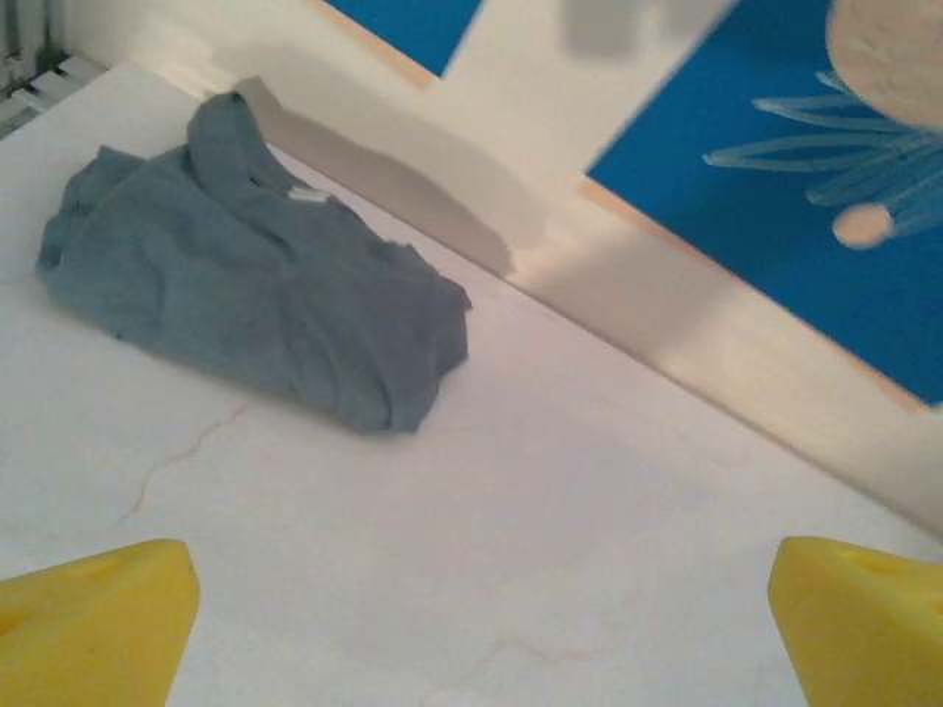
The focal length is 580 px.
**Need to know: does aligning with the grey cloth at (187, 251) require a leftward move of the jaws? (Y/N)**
Y

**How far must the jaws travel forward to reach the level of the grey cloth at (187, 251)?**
240 mm

